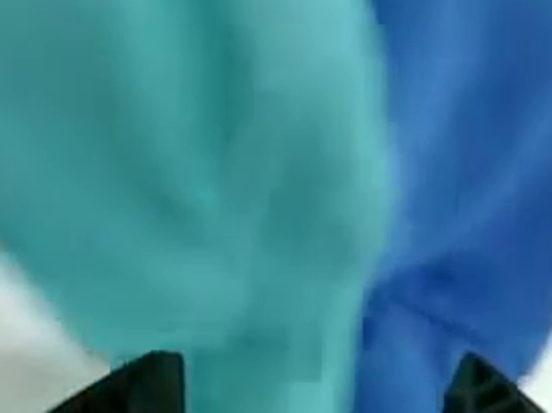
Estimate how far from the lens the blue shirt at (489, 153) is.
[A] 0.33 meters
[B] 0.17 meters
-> B
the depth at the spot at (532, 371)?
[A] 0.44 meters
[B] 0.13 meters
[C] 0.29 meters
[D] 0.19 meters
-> D
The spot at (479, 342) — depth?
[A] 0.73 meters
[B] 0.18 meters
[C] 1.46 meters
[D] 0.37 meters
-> B
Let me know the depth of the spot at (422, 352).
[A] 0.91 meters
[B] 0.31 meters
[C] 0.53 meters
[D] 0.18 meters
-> D
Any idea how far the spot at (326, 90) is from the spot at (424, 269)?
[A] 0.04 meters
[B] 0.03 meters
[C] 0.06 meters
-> A
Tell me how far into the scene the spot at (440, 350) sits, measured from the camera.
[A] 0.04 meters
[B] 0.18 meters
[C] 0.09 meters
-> B
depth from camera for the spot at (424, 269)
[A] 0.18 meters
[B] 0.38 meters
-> A
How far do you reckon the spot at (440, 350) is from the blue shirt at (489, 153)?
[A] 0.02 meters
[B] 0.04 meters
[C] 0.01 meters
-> B
